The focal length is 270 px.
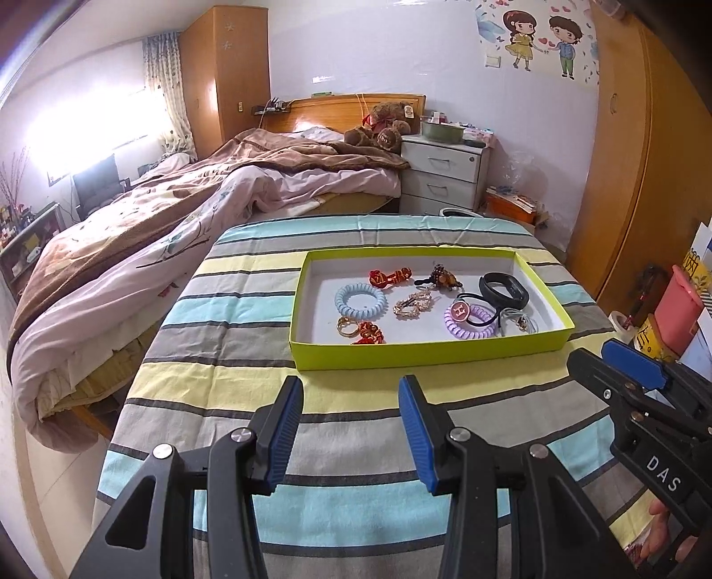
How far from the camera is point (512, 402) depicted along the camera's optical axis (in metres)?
0.195

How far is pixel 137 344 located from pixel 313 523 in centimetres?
61.9

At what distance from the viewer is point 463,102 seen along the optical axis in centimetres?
117.8

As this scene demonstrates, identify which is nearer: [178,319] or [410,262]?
[178,319]

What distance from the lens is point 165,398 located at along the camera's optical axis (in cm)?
19.4

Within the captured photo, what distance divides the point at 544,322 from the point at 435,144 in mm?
1117

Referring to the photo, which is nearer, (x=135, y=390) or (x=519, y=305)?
(x=135, y=390)

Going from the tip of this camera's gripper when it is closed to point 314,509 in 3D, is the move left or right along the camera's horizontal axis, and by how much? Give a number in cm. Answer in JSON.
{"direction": "left", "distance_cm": 2.5}

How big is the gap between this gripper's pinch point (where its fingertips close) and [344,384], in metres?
0.092

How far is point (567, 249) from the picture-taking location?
1.282 m

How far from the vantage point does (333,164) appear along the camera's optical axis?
1.041 metres

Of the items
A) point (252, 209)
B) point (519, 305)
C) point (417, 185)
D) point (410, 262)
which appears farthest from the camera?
point (417, 185)

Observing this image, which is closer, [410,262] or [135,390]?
[135,390]

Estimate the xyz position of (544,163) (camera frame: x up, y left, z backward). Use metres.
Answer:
(0.848, -1.093, -1.111)

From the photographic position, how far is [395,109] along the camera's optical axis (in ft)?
3.997

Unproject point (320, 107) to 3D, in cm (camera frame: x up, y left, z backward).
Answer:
(152.7, 24.4, -161.6)

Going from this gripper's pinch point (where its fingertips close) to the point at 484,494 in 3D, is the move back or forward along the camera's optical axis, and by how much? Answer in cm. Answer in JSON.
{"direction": "back", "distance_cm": 8.0}

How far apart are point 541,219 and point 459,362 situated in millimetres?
1462

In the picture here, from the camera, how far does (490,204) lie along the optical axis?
48.45 inches

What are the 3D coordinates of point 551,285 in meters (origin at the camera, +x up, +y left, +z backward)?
(0.039, -0.288, -0.322)

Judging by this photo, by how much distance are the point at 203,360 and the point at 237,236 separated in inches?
10.86

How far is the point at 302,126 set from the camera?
178.6 centimetres

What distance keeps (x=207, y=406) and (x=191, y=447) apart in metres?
0.040

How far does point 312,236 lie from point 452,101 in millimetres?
1548

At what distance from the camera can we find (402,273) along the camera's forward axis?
310 millimetres

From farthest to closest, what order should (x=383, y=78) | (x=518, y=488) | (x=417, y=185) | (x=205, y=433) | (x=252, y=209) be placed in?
1. (x=383, y=78)
2. (x=417, y=185)
3. (x=252, y=209)
4. (x=205, y=433)
5. (x=518, y=488)

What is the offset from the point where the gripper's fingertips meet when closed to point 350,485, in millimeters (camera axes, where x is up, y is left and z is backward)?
(-81, 1, -25)
